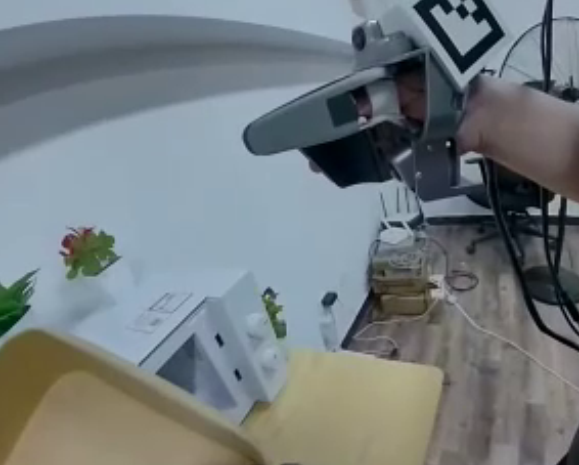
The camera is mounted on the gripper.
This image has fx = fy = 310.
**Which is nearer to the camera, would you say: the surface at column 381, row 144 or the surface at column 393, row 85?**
surface at column 393, row 85

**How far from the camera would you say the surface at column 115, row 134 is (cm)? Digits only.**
64.6

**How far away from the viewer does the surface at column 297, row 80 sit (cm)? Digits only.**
137.1

